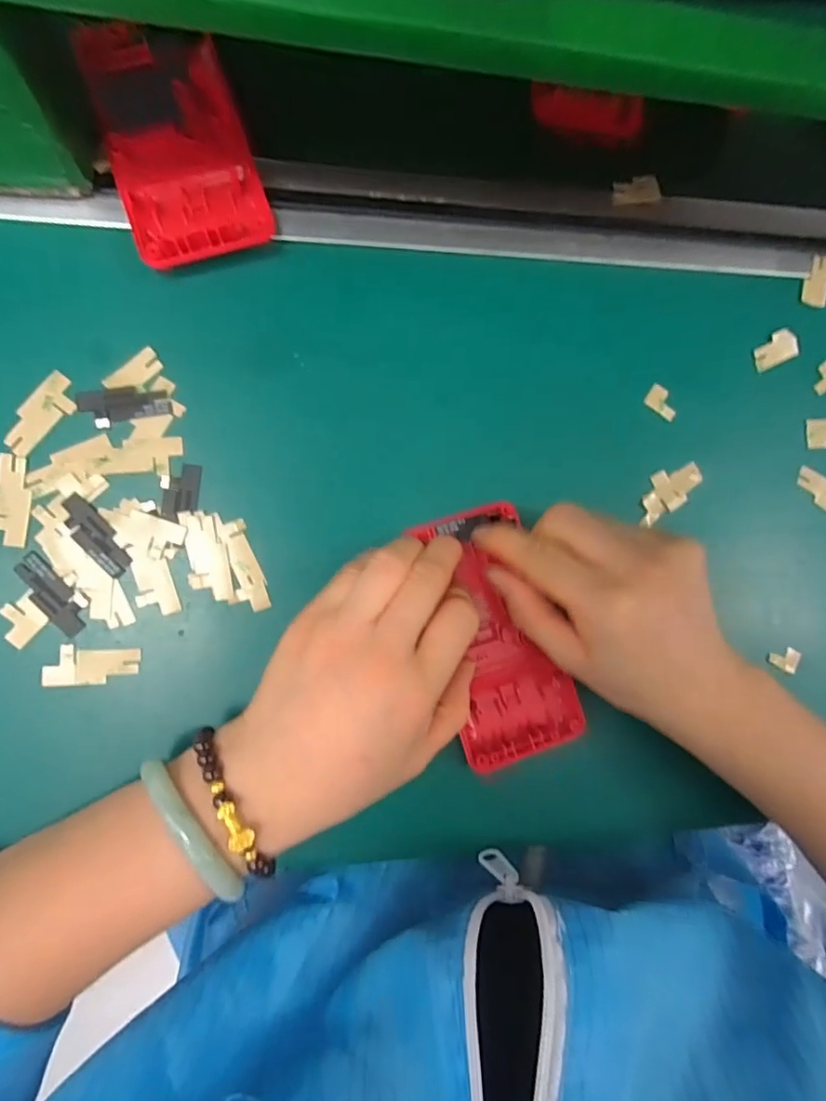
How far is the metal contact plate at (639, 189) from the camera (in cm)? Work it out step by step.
Opposite edges: (611, 196), (660, 188)
Actual size ≈ 2.7 cm
Size in the image = √((660 − 611)² + (196 − 188)²) = 50 px
Focal length ≈ 550 px
Distance = focal length × actual size / size in the image = 550 × 2.7 / 50 = 29.7 cm
